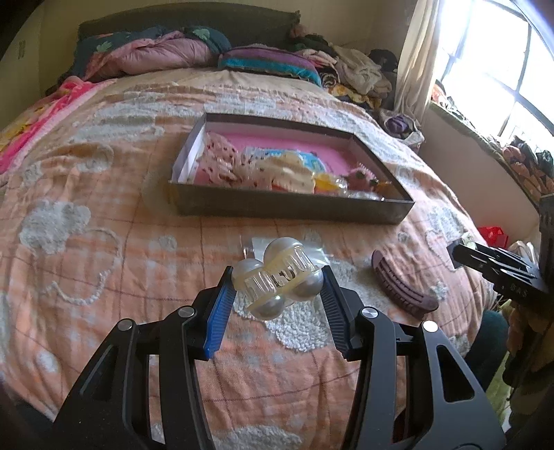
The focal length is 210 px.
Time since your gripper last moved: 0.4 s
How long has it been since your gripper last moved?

0.4 s

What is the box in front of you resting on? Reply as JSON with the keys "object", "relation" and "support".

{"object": "box", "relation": "on", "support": "bed"}

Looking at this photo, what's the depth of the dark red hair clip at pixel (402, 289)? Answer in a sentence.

Measured from the camera, the dark red hair clip at pixel (402, 289) is 20.1 centimeters away.

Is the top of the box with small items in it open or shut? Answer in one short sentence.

The top of the box is open.

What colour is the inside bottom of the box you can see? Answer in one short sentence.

The inside bottom of the box is pink.

